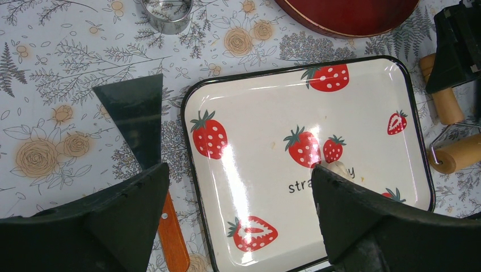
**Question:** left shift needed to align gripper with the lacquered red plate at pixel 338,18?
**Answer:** No

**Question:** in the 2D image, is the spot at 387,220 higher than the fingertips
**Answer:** No

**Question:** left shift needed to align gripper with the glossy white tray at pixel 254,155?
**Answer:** No

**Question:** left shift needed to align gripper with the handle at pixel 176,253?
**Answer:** Yes

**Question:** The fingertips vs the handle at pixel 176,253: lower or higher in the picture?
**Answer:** Higher

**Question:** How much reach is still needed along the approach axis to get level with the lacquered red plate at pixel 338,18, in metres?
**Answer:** 0.29 metres

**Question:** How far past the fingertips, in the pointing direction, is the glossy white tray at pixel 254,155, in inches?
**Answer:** 4 inches

